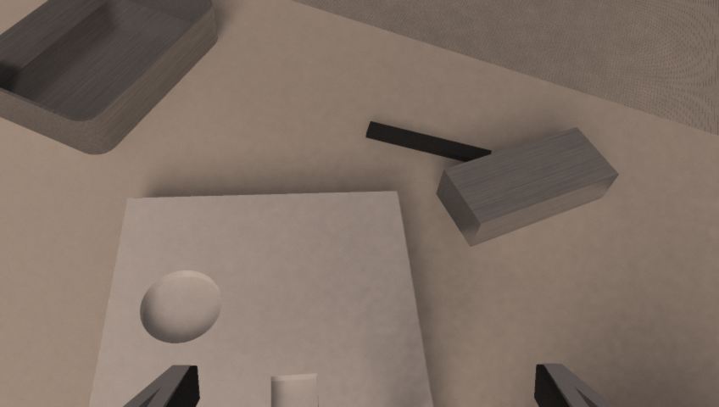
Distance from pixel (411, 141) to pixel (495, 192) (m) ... 0.055m
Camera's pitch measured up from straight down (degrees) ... 36 deg
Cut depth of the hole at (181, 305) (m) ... 0.005m
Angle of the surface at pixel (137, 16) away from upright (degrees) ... 90 deg
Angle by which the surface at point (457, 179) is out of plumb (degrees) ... 89 deg
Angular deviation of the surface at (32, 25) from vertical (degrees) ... 0 deg
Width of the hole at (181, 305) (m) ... 0.030m
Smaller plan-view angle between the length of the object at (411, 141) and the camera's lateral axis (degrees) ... 15 deg
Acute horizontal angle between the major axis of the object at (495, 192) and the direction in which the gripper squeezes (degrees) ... 24 deg
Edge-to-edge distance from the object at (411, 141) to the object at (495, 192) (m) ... 0.005m
